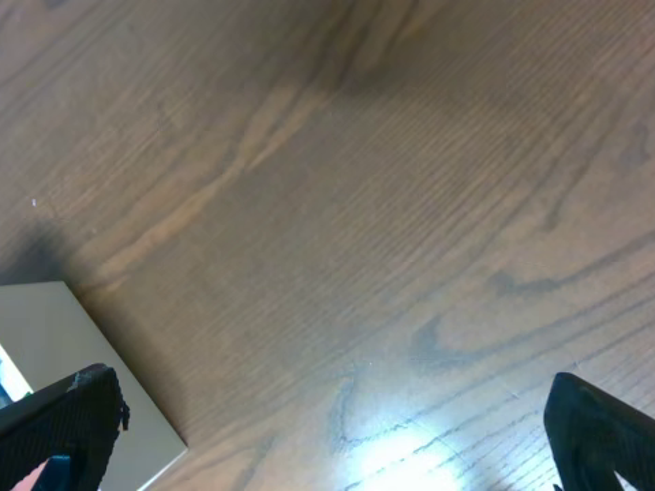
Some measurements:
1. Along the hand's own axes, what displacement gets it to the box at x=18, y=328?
22.9 cm to the left; 12.0 cm down; 19.5 cm forward
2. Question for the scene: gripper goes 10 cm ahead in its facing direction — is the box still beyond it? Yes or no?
yes
